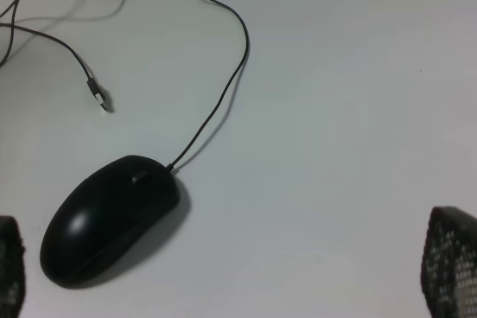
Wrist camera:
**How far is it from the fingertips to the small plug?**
367 millimeters

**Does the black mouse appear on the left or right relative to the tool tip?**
left

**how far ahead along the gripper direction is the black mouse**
215 millimeters

